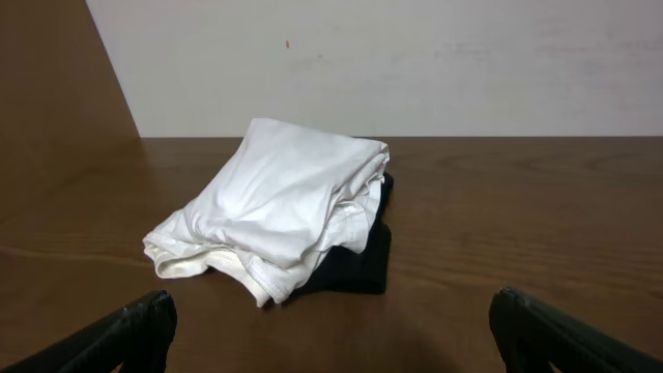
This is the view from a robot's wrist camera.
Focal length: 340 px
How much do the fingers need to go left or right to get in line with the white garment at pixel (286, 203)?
1.7 in left
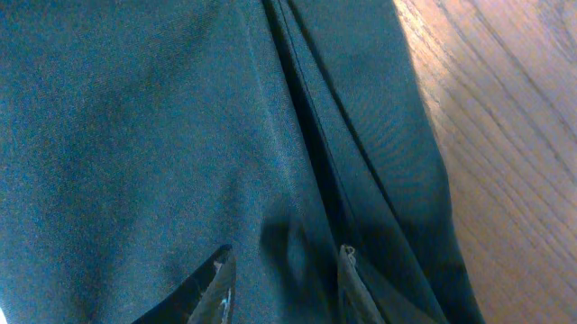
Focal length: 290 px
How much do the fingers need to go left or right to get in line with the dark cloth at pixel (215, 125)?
1.2 in left
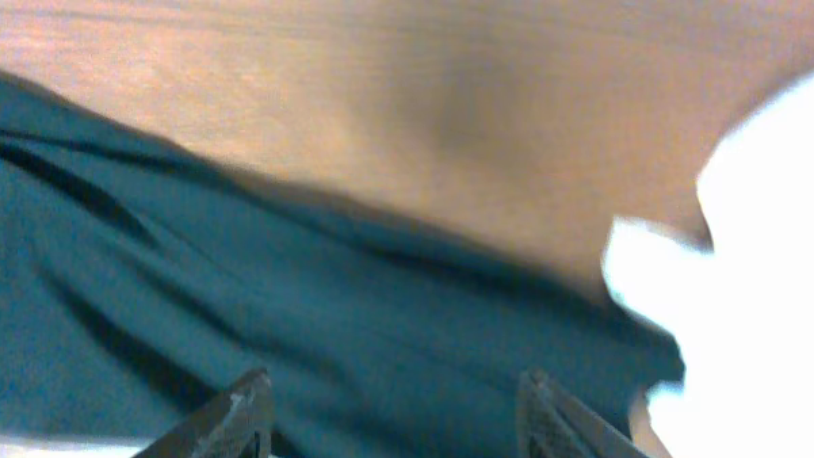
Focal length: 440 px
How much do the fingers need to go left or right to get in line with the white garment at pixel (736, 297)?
7.0 in right
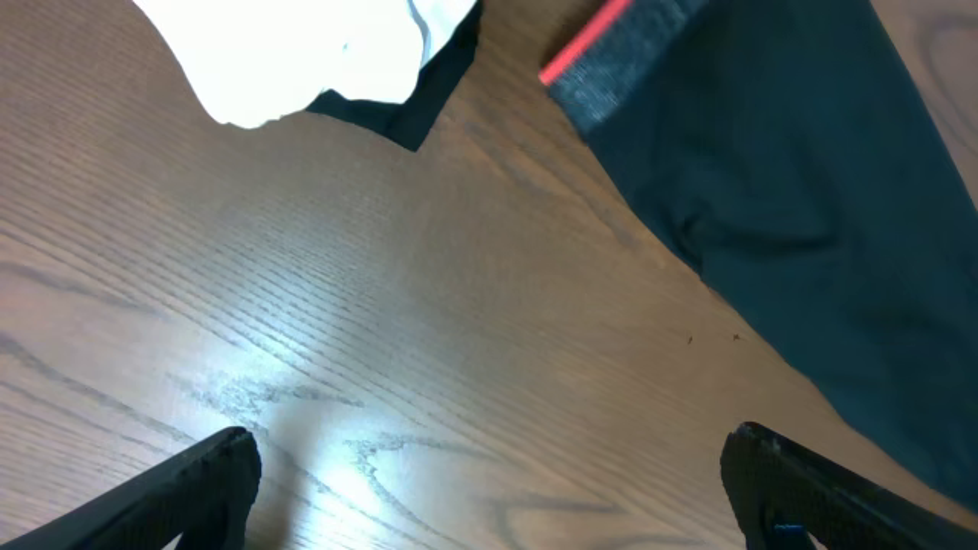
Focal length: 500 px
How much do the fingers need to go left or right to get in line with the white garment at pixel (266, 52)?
4.5 in left
